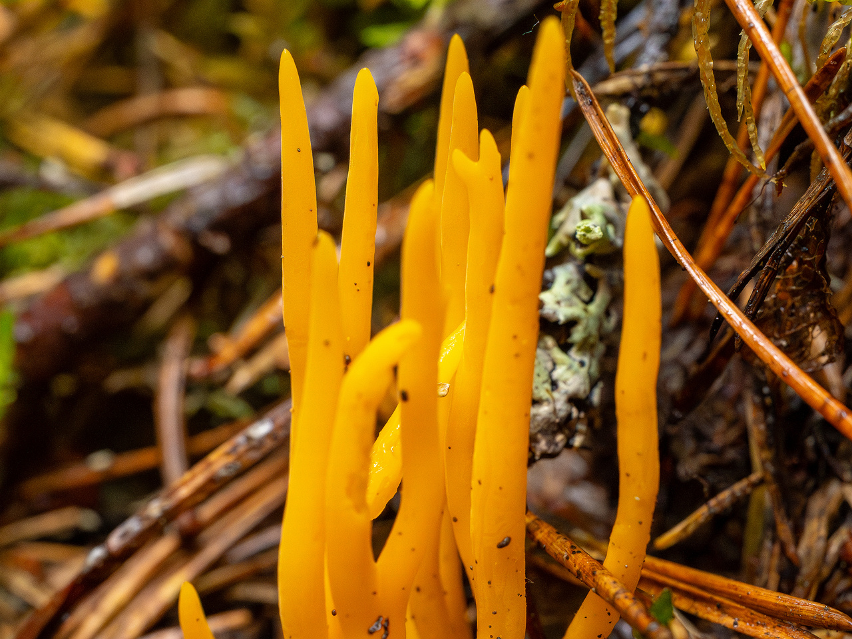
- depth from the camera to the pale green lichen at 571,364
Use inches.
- The camera sees the pale green lichen at 571,364 at a depth of 2.4 inches.
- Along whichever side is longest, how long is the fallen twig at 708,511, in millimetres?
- From one end to the other, the fallen twig at 708,511 is roughly 11 millimetres.
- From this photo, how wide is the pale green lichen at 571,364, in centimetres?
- The true width of the pale green lichen at 571,364 is 0.5 centimetres.
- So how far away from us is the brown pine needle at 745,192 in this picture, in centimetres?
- From the lens, the brown pine needle at 745,192 is about 6.3 centimetres away.
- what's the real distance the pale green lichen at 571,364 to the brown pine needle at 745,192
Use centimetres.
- Measured in 3D, the distance from the pale green lichen at 571,364 to the brown pine needle at 745,192 is 2.2 centimetres.
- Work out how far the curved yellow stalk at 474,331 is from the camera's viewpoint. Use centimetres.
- The depth of the curved yellow stalk at 474,331 is 4.9 centimetres.
